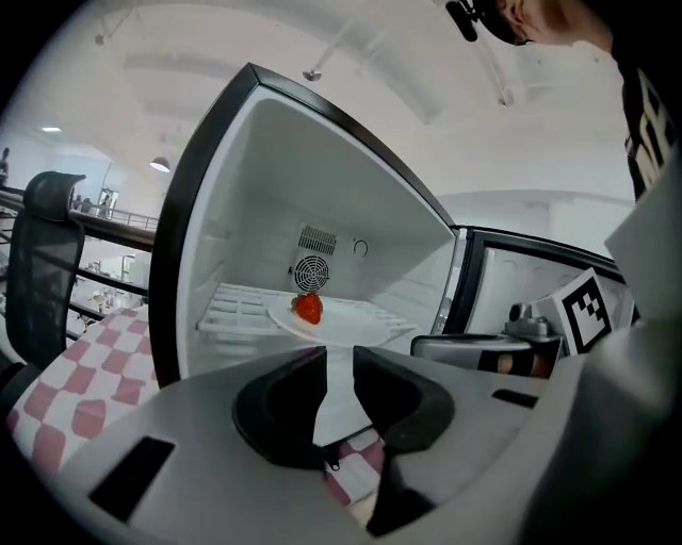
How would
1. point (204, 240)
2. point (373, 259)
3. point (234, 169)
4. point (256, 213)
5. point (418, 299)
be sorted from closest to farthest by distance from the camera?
point (204, 240)
point (234, 169)
point (256, 213)
point (418, 299)
point (373, 259)

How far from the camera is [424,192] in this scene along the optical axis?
0.190 m

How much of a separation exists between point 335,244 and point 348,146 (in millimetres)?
247

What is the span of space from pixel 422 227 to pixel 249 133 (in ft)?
0.929

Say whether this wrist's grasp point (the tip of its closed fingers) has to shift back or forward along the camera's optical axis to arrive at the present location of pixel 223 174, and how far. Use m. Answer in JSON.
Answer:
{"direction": "back", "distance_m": 0.024}

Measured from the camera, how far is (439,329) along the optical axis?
10.96 inches

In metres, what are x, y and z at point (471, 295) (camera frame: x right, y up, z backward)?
(0.230, -0.043, -0.235)

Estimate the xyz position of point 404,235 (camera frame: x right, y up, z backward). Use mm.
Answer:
(140, 78, -335)

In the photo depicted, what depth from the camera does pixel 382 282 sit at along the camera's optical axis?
401mm

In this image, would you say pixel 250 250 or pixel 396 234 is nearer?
pixel 250 250

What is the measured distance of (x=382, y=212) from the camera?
25.6 centimetres

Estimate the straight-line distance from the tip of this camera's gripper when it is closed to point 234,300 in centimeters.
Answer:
16.2

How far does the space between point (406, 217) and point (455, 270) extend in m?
0.142

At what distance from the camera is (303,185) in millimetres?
221

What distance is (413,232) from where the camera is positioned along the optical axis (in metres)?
0.302

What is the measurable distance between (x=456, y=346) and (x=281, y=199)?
33.5 cm

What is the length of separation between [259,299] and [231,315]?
7.3 centimetres

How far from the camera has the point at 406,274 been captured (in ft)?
1.148

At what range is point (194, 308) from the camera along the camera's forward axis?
93mm

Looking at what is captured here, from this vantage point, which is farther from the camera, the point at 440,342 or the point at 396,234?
the point at 396,234

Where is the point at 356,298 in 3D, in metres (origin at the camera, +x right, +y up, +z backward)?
(0.043, -0.076, -0.435)

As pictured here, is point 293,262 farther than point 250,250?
Yes

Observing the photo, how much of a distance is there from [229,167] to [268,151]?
2.97 inches

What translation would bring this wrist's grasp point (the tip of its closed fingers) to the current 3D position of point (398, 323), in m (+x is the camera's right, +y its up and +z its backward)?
(0.109, -0.053, -0.198)

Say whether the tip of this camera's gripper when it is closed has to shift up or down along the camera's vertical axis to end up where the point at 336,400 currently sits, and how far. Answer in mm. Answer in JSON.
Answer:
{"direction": "down", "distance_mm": 227}

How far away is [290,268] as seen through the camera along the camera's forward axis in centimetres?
31.8

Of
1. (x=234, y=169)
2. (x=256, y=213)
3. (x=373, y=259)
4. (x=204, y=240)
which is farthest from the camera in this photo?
(x=373, y=259)
